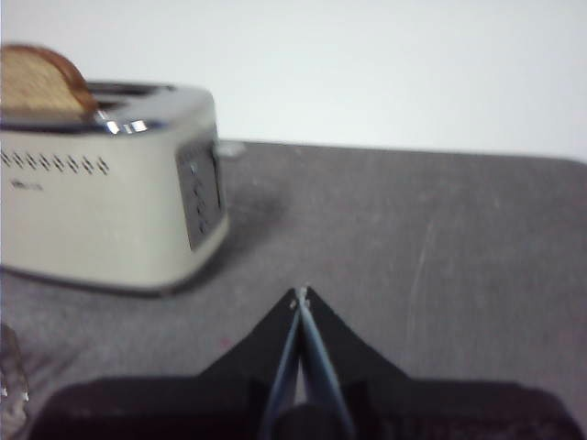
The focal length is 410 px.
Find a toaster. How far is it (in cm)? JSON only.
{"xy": [101, 189], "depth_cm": 34.0}
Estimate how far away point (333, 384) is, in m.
0.080
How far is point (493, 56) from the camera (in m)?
0.668
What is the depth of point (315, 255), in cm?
47.2
